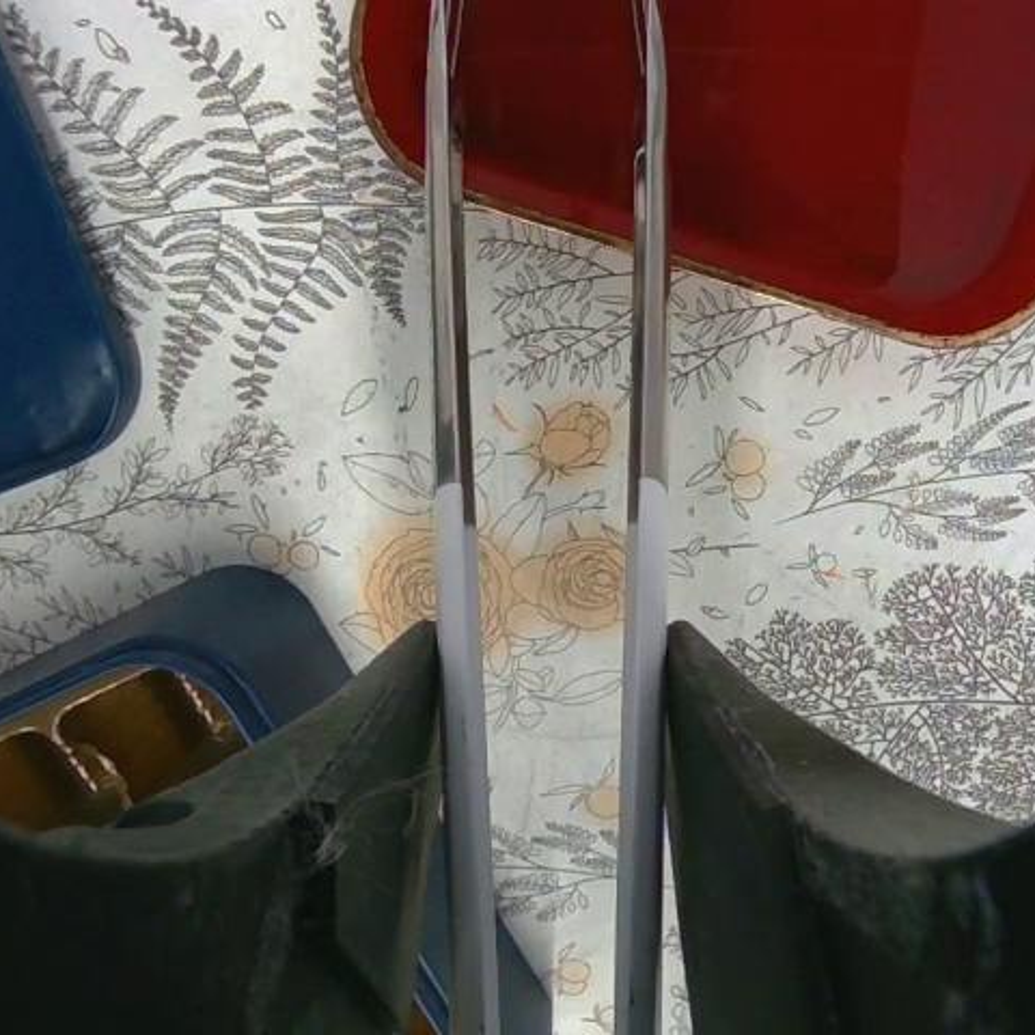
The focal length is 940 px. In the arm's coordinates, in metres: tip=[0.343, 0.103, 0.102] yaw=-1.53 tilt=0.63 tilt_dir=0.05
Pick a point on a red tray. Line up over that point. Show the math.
Red tray: pixel (900, 130)
Spot straight below the gripper: (559, 504)
Offset right in the picture ≈ 0.082 m
Offset up in the picture ≈ 0.091 m
Picture right, in the arm's axes = (cos(yaw), sin(yaw)) = (cos(-1.53), sin(-1.53)) = (0.041, -0.999)
Picture up, in the arm's axes = (-sin(yaw), cos(yaw)) = (0.999, 0.041)
Move = offset right · picture right + offset up · picture up = 0.082 · (0.041, -0.999) + 0.091 · (0.999, 0.041) = (0.094, -0.078) m
Goal = tip + move = (0.343, 0.103) + (0.094, -0.078) = (0.437, 0.025) m
Length of the move = √(0.094² + (-0.078)²) = 0.122 m
Lined up to begin with (within 0.02 m)? 0.122 ≥ 0.02, so no
